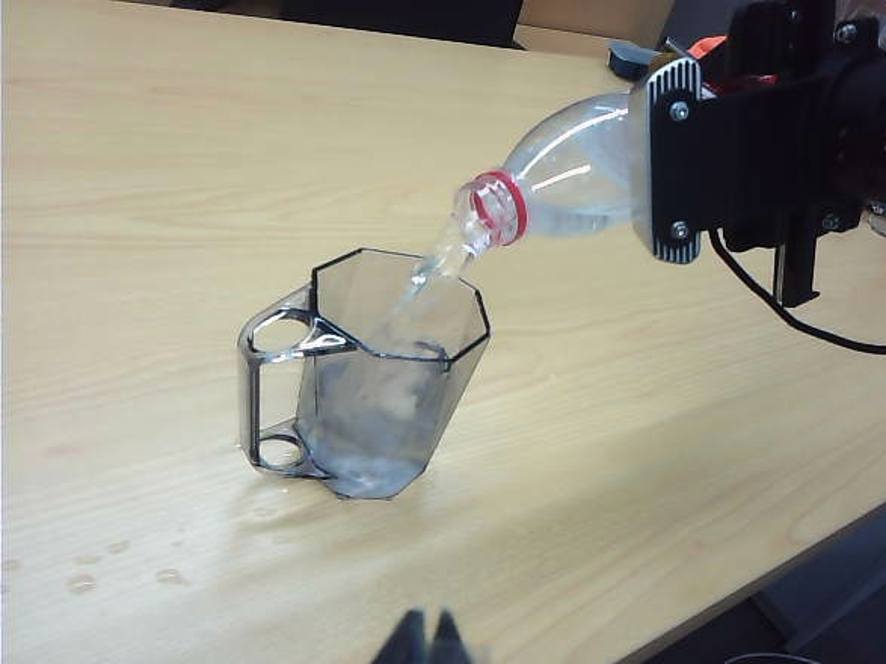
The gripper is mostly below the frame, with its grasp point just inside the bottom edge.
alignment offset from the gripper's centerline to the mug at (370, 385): Left by 4.5 centimeters and down by 6.7 centimeters.
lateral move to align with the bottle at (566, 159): Right by 3.7 centimeters.
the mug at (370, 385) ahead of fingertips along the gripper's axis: 18.0 centimeters.
